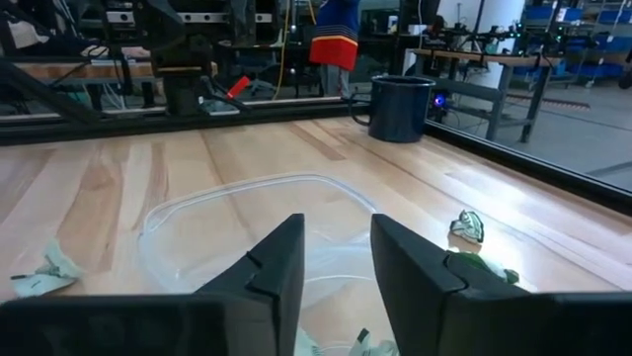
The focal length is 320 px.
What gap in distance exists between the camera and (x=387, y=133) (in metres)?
0.496

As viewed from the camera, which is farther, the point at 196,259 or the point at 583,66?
the point at 583,66

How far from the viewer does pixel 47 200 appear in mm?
302

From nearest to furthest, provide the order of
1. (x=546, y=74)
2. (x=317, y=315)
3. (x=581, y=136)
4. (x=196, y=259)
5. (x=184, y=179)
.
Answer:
(x=317, y=315)
(x=196, y=259)
(x=184, y=179)
(x=546, y=74)
(x=581, y=136)

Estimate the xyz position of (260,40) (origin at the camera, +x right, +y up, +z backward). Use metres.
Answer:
(-0.064, 0.163, -0.383)

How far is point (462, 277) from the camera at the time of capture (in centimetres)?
6.4

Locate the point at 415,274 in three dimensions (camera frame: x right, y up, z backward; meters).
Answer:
(0.023, -0.022, -0.072)

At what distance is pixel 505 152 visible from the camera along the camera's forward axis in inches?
16.70

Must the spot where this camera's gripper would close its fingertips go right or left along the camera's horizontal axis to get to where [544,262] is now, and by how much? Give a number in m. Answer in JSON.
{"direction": "right", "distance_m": 0.167}

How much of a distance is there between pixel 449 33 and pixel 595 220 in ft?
12.035

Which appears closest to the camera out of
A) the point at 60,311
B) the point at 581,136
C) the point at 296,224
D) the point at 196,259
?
the point at 60,311

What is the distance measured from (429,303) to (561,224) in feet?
1.014

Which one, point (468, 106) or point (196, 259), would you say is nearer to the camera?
point (196, 259)

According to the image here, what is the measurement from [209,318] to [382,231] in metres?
0.065

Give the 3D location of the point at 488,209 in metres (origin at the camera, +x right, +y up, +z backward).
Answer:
(0.173, -0.032, -0.318)

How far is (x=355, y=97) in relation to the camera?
667 millimetres

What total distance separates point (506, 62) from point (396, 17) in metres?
1.764

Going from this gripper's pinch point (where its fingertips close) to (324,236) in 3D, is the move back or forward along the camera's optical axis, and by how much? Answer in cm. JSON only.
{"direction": "forward", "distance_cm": 15.7}

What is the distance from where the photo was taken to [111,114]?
50.8cm

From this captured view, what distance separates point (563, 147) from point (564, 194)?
3.392m

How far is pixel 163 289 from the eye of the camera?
0.676 feet

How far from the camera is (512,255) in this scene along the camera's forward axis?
9.88 inches

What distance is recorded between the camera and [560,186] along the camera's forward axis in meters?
0.368

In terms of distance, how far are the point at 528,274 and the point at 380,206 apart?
131 mm

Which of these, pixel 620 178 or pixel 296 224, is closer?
pixel 296 224

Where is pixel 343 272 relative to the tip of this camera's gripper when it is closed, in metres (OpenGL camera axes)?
(0.010, -0.049, -0.119)

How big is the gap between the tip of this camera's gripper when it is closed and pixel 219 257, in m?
0.157
